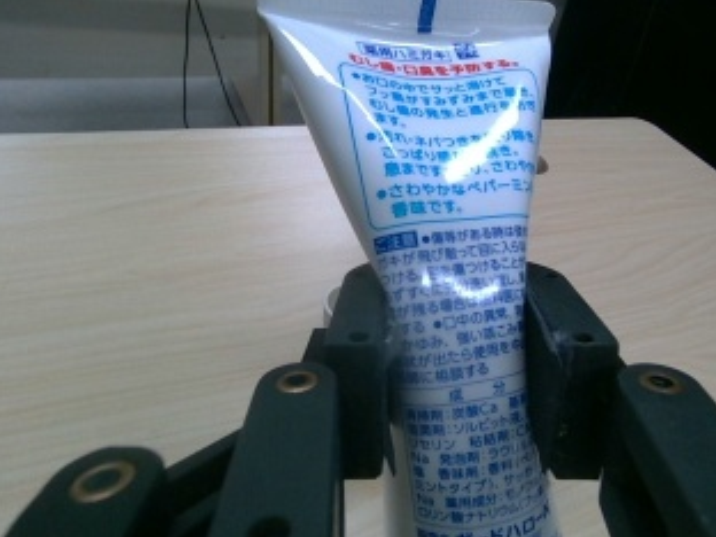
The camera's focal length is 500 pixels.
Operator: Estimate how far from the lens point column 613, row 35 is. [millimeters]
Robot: 1057 mm
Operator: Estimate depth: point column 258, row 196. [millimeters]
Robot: 409 mm
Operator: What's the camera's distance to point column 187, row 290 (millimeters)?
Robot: 330 mm
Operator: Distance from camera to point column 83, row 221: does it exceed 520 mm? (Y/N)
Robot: N
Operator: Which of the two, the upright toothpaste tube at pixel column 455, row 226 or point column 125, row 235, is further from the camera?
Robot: point column 125, row 235
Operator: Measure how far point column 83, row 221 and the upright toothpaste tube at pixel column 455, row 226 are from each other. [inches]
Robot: 13.6 in
